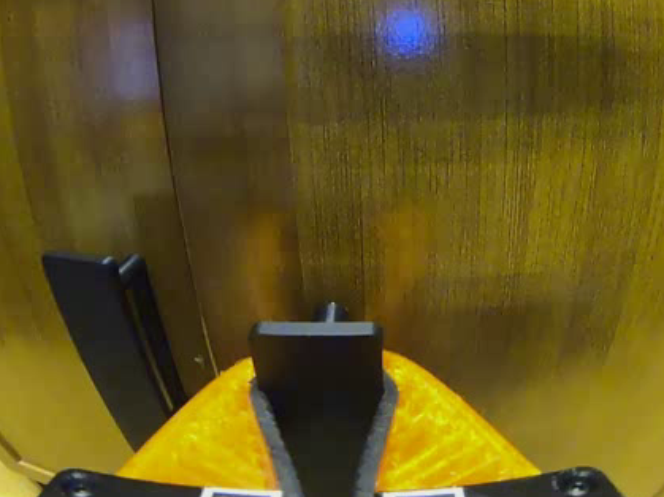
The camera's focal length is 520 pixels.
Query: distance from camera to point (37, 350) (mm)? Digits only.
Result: 207
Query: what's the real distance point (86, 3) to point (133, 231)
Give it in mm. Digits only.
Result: 81
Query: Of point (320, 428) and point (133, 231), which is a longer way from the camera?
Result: point (133, 231)
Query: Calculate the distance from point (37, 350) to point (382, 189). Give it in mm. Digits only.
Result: 184
